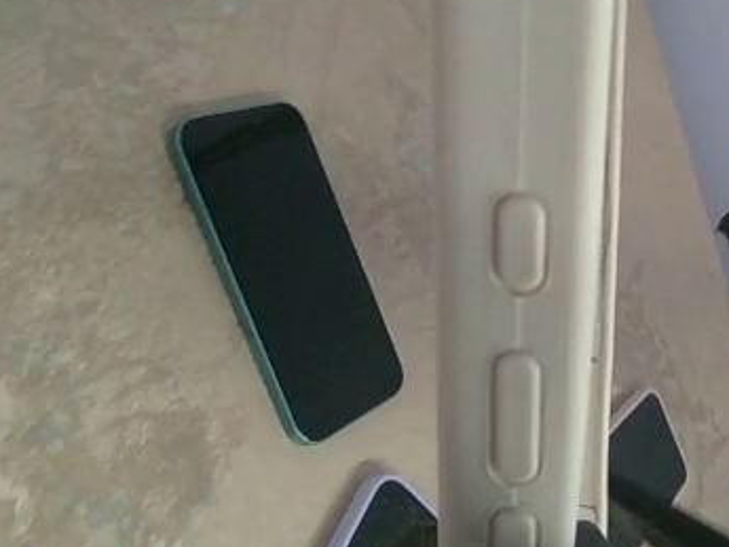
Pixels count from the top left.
Based on the photo, the length of the glossy dark phone at pixel [248, 165] is estimated at 145 mm.
